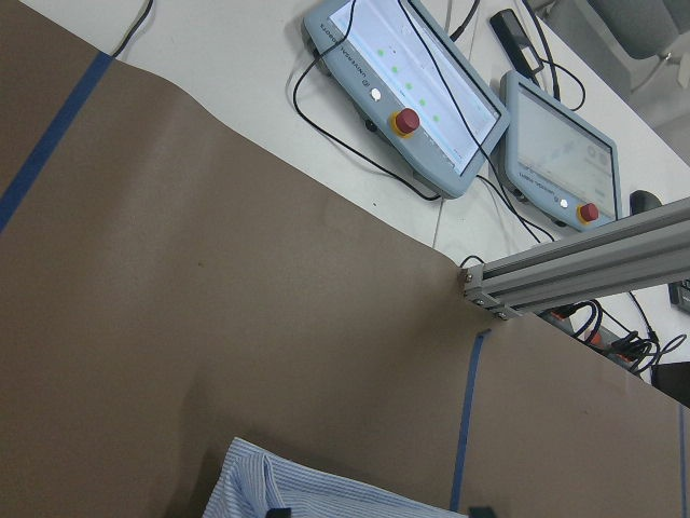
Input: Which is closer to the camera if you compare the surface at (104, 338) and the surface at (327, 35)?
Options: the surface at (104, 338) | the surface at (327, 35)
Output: the surface at (104, 338)
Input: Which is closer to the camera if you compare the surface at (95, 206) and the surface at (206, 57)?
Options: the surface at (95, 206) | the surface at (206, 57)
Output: the surface at (95, 206)
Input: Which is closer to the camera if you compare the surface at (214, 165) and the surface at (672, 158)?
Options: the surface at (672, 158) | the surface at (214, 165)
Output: the surface at (214, 165)
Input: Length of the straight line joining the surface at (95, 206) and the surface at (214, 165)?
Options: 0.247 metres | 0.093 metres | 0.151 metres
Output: 0.093 metres
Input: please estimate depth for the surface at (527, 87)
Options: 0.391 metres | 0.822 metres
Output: 0.822 metres
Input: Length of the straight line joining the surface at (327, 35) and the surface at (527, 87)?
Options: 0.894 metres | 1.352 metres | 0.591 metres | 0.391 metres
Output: 0.391 metres
